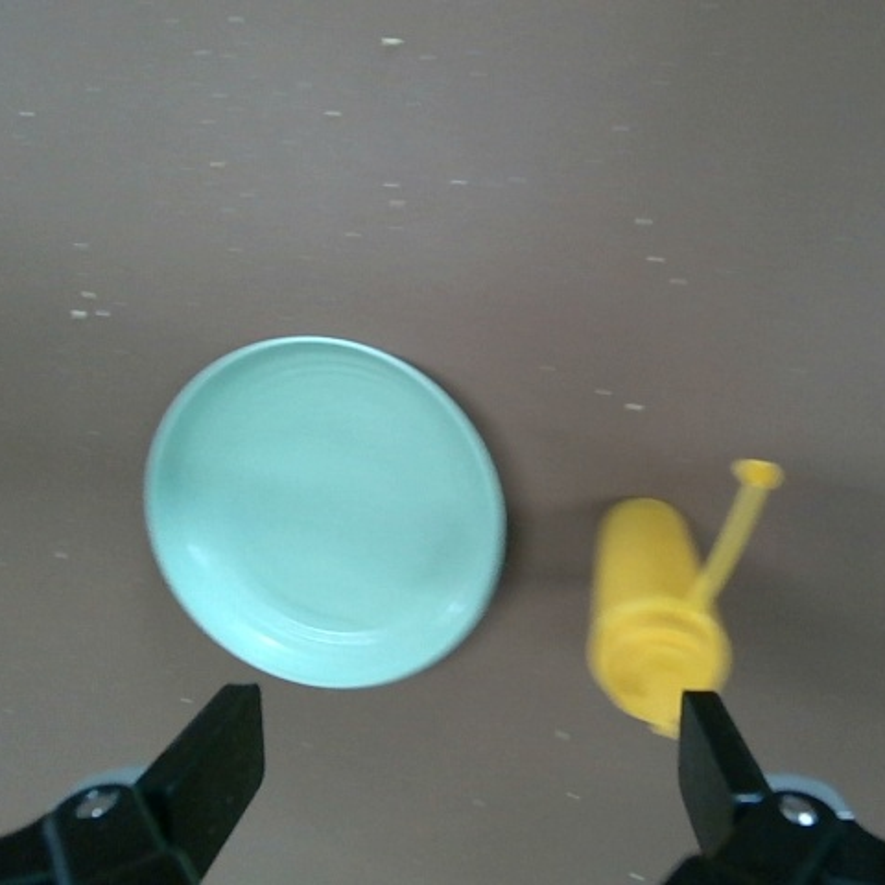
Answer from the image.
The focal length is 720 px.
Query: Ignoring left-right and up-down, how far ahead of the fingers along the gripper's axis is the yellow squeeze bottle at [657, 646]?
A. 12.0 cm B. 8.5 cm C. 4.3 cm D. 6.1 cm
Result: B
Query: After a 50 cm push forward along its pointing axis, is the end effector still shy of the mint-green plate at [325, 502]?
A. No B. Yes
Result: A
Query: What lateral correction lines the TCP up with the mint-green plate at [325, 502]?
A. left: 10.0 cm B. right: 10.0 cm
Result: A
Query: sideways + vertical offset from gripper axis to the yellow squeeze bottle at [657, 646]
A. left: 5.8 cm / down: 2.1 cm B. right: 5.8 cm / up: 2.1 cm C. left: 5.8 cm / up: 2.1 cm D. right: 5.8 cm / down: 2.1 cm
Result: D
